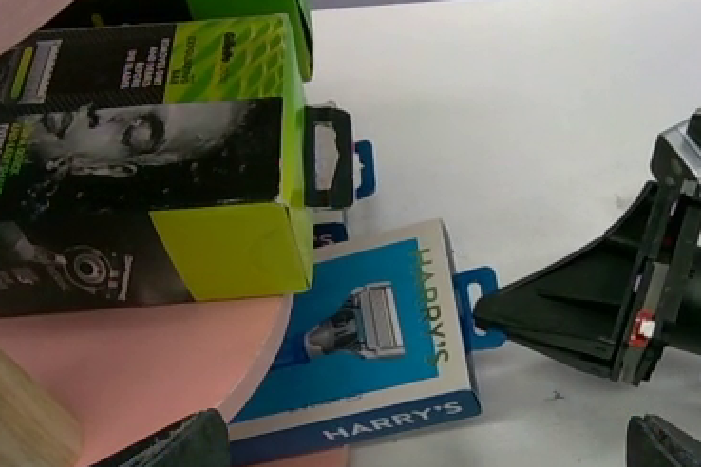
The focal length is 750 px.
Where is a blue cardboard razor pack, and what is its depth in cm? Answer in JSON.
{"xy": [375, 361], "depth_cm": 38.5}
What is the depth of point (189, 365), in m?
0.272
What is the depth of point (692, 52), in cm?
64.8
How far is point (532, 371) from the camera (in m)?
0.490
